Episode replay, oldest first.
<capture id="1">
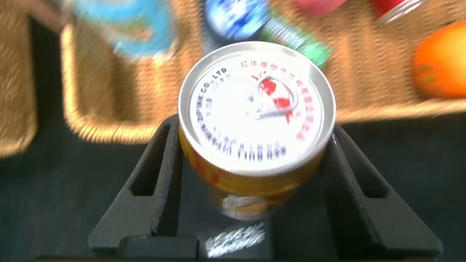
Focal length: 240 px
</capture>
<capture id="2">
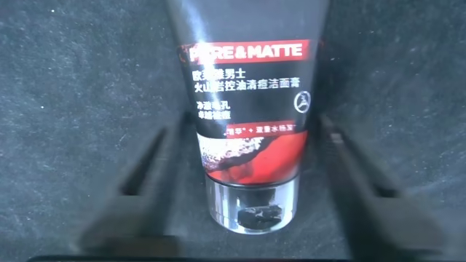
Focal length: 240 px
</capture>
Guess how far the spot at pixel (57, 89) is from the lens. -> The z-distance from the camera to the spot at pixel (57, 89) is 11.5 centimeters.
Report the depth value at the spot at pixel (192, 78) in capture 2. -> The photo places the spot at pixel (192, 78) in capture 2 at a depth of 9.3 centimeters.
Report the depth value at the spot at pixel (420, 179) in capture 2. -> In camera coordinates, the spot at pixel (420, 179) in capture 2 has a depth of 17.9 centimeters.
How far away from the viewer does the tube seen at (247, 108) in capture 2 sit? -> From the look of it, the tube seen at (247, 108) in capture 2 is 9.2 centimeters from the camera.
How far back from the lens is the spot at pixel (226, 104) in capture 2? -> From the lens, the spot at pixel (226, 104) in capture 2 is about 9.2 centimeters away.
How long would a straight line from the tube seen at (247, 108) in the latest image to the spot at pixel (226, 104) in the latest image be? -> The tube seen at (247, 108) in the latest image and the spot at pixel (226, 104) in the latest image are 0.9 centimeters apart.
